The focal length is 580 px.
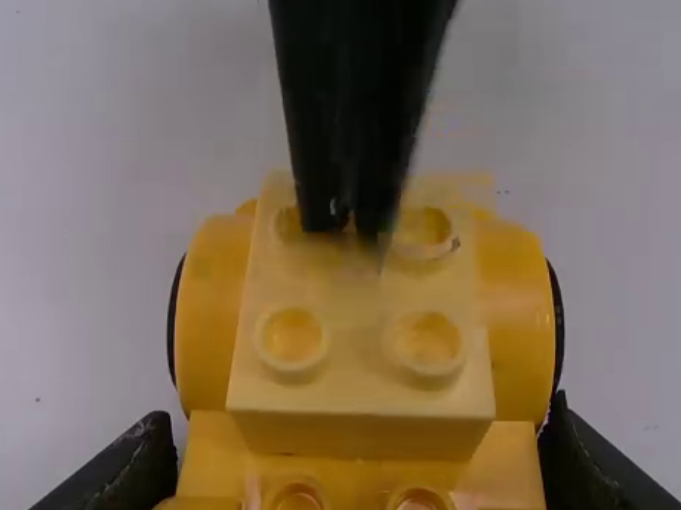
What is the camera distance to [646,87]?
0.495ft

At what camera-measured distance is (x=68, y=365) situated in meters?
0.113

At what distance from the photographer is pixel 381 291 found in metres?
0.074

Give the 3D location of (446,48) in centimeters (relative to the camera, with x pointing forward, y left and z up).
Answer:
(16.1, -3.0, 5.8)

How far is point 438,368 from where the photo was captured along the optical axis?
2.62 inches

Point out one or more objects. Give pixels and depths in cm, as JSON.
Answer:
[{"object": "pale-yellow four-stud plastic block", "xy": [360, 386], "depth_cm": 6.8}]

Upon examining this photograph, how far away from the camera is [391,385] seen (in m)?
0.068

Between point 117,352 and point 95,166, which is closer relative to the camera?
point 117,352

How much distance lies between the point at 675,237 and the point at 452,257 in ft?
0.254

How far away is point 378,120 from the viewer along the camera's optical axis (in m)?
0.061

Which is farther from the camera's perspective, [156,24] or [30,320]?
[156,24]

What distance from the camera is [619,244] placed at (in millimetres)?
125

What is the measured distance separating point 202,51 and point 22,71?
0.164 ft

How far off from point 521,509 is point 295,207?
0.050 m

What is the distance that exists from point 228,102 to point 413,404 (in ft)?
0.353

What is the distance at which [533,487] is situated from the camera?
0.079 m

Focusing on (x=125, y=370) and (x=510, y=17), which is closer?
(x=125, y=370)

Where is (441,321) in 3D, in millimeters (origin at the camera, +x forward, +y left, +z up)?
(70, -12, -8)
